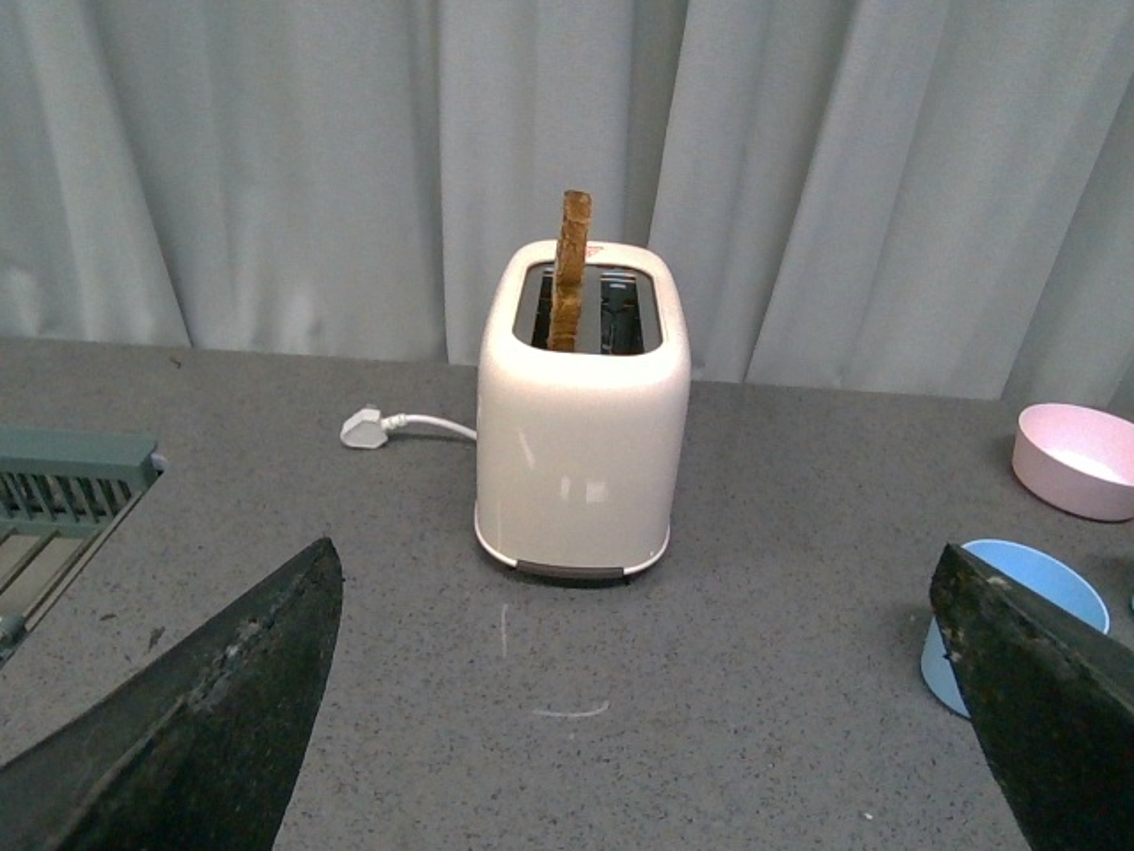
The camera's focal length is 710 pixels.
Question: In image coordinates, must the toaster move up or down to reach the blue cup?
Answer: down

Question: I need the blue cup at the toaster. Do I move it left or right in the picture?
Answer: left

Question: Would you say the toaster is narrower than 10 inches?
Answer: yes

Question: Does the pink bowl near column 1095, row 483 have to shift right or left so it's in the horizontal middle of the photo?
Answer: left

